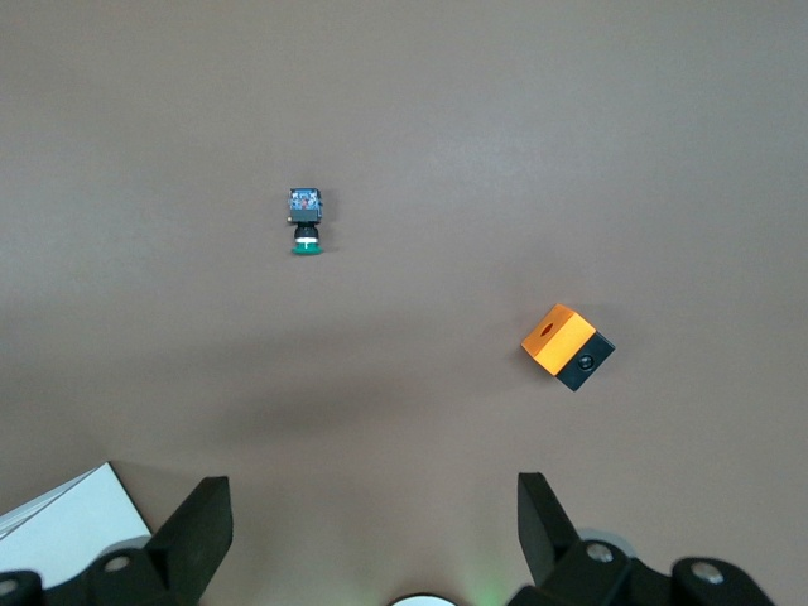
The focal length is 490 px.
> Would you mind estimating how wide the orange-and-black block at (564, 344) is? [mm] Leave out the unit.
90
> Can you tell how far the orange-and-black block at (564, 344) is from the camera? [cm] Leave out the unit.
55.6
